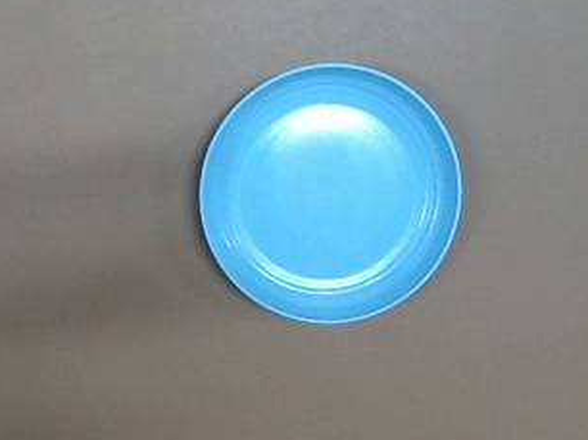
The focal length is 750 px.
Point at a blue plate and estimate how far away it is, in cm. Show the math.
Position in the image: (331, 175)
Opposite edges: (200, 193), (460, 193)
Span in the image = 460 - 200 = 260 px
Real span ~ 19.5 cm
Depth = focal length * real span / span in the image = 750 * 19.5 / 260 = 56.2 cm
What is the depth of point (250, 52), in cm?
56.0
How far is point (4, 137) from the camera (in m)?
0.56
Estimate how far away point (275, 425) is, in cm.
60.7
